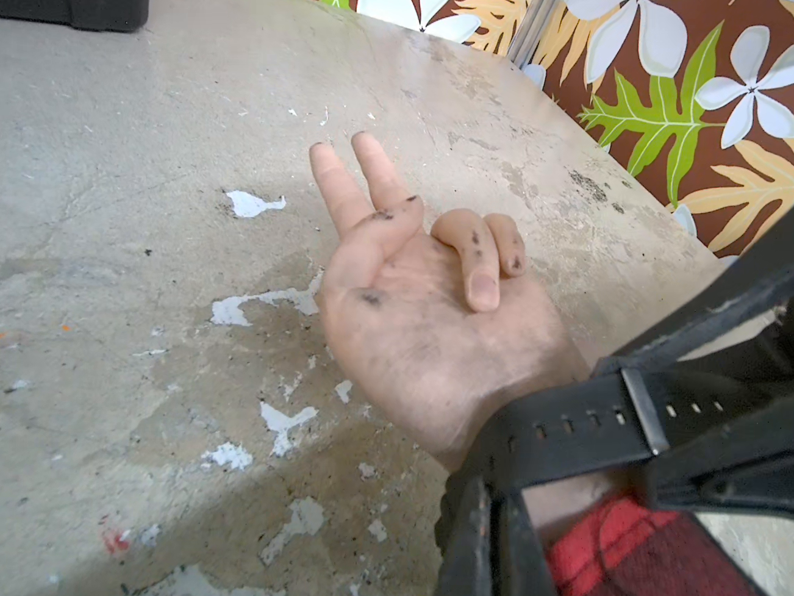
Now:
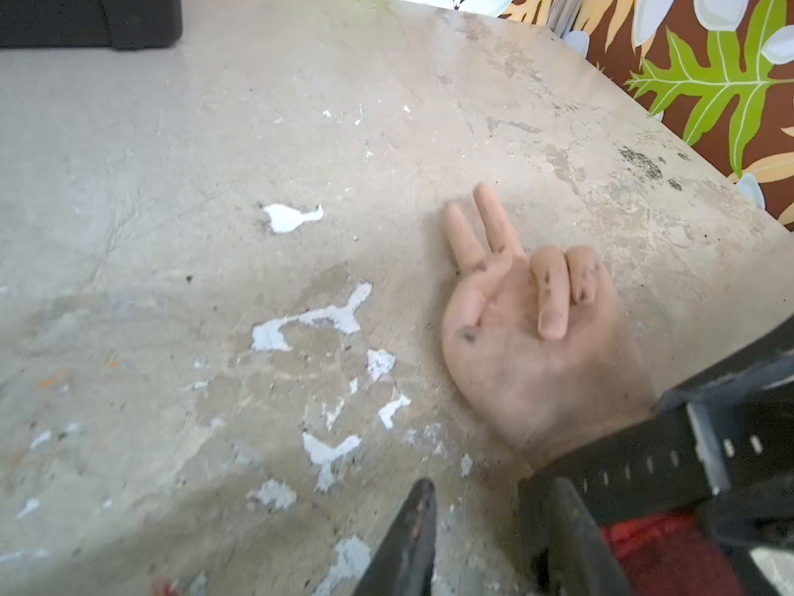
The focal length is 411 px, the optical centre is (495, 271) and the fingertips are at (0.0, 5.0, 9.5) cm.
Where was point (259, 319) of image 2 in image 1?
[219, 296]
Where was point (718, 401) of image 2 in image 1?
[652, 367]
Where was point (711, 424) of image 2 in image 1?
[646, 390]
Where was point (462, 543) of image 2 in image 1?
[412, 507]
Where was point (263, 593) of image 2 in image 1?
[216, 545]
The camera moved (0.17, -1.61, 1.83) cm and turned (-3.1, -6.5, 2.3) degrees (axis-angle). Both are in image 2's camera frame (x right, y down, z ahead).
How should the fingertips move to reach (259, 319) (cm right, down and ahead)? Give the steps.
Same point in image 1: (219, 296)
Lens distortion: small
With the camera's turn undone = (219, 296) rotated by (3.1, 6.5, -2.3) degrees = (283, 282)
Parallax in y = 282 - 319 = -37 px
Pixels from centre = 282 - 271 = 11 px
Depth = (focal length * move down - pixels from centre * move ahead) / parallax = (411 * (-1.61) - 11 * 1.83) / (-37) = (-661.71 - 20.13) / (-37) = -681.84 / (-37) = 18.4 cm
Right of the camera = (x - centre x) * depth / focal length = (259 - 495) * 18.4 / 411 = -10.6 cm
Down from the camera = (y - centre y) * depth / focal length = (319 - 271) * 18.4 / 411 = 2.1 cm
Offset = (right, down, depth) - fingertips = (-10.6, 2.1, 18.4) - (0.0, 5.0, 9.5) = (-10.6, -2.9, 8.9) cm
Between the fingers? no
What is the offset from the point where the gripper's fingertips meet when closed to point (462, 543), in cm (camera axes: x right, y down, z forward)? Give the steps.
Same point in image 1: (412, 507)
Lens distortion: small
With the camera's turn undone = (412, 507) rotated by (3.1, 6.5, -2.3) degrees = (470, 477)
Parallax in y = 477 - 543 = -66 px
Pixels from centre = 477 - 271 = 206 px
Depth = (focal length * move down - pixels from centre * move ahead) / parallax = (411 * (-1.61) - 206 * 1.83) / (-66) = (-661.71 - 376.98) / (-66) = -1038.69 / (-66) = 15.7 cm
Right of the camera: about -1.3 cm
Down from the camera: about 9.7 cm
Offset = (right, down, depth) - fingertips = (-1.3, 9.7, 15.7) - (0.0, 5.0, 9.5) = (-1.3, 4.7, 6.2) cm
Between the fingers? no
